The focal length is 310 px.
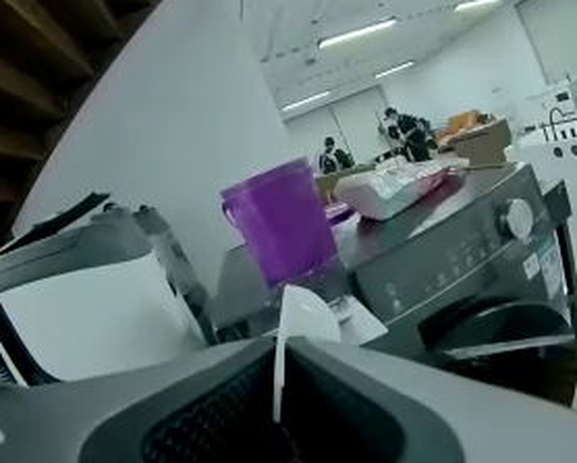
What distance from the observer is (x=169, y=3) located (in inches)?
60.93

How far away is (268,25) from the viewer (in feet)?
9.879

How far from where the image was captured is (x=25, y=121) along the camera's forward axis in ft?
4.151

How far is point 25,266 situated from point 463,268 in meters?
0.735

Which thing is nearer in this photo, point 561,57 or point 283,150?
point 283,150

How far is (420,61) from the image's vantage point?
16.548 feet

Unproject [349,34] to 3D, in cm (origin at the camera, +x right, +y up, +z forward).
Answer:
(81.7, 257.4, 357.4)

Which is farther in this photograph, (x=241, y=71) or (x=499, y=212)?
(x=241, y=71)

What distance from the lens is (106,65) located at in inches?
58.66

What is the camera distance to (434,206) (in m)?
0.499

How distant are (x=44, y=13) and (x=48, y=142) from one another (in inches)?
29.32

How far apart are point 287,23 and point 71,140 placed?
2.734m

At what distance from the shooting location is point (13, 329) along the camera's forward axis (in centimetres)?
43.6

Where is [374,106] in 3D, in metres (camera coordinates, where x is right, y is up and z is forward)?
(1.597, 2.266, 5.335)

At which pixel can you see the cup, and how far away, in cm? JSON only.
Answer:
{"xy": [281, 219], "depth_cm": 47.0}

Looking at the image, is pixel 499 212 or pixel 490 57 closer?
pixel 499 212

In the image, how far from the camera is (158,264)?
2.375 ft

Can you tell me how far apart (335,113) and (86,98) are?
454.8 cm
